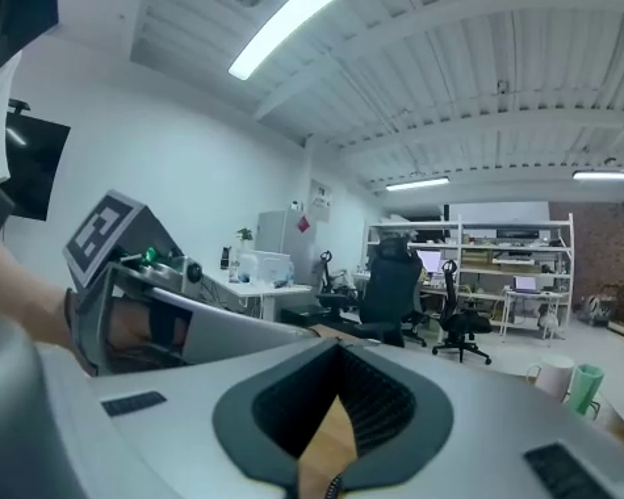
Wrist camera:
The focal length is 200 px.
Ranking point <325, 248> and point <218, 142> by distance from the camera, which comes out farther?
point <325, 248>

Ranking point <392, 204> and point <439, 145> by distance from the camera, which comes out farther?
point <392, 204>

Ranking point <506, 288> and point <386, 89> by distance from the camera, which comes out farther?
point <506, 288>

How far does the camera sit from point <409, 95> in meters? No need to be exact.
1.7 m

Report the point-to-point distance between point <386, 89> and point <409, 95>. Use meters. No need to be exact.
0.3 m

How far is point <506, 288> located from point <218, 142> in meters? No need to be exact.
4.5 m

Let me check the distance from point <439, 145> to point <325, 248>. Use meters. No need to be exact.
2.4 m

